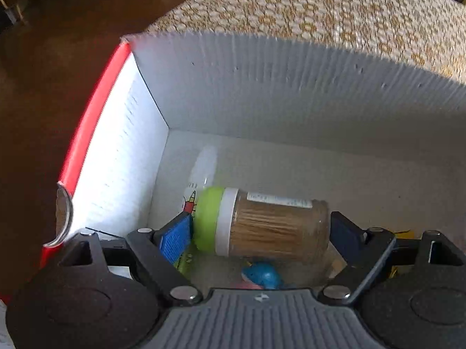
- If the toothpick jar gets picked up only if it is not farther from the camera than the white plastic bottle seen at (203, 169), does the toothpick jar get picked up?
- Yes.
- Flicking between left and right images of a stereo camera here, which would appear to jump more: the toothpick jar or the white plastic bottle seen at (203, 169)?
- The toothpick jar.
